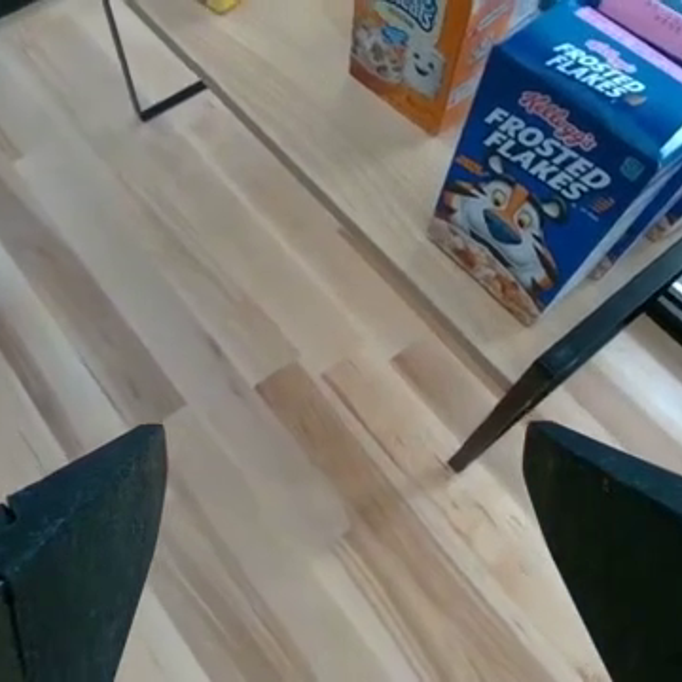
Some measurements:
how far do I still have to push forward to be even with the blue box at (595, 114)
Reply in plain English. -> The blue box at (595, 114) lies ahead of the gripper tips, along the gripper axis, by 12.1 cm.
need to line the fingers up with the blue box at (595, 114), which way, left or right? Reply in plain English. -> Relative to my fingers, the blue box at (595, 114) is on my right.
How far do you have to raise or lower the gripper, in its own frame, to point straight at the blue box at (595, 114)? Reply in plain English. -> The up/down offset of the blue box at (595, 114) from the tool axis, in the gripper's frame, is 5.5 cm up.
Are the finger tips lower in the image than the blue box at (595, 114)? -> Yes.
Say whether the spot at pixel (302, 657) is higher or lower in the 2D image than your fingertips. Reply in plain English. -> In the 2D image, the spot at pixel (302, 657) appears lower than the fingertips.
